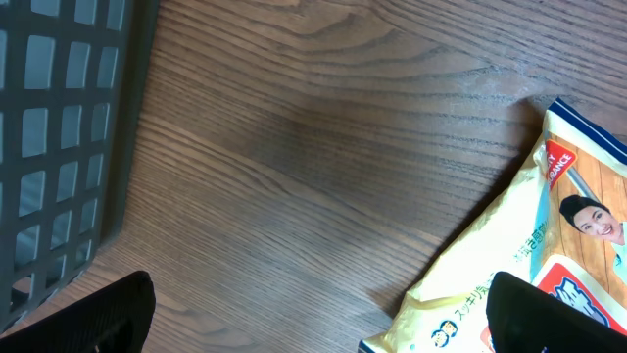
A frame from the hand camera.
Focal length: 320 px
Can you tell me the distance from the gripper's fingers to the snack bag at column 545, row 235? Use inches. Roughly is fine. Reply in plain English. Distance from the claw tips to the snack bag at column 545, row 235 is estimated at 6 inches.
